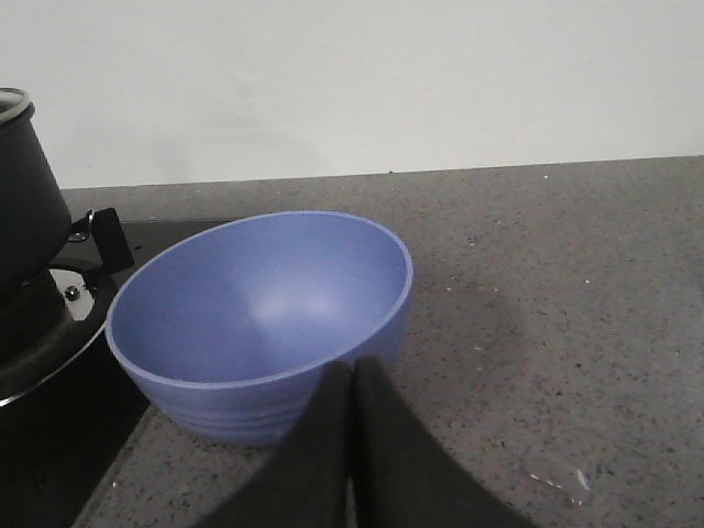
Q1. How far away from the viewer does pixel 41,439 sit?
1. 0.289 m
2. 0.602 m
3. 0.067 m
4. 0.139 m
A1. 1

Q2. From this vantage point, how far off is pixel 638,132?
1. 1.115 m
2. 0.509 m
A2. 2

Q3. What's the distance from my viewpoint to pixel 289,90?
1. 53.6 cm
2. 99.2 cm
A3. 1

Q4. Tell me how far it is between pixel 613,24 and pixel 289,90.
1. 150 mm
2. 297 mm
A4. 2

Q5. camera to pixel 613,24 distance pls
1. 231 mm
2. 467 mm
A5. 2

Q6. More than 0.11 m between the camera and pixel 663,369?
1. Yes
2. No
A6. 1

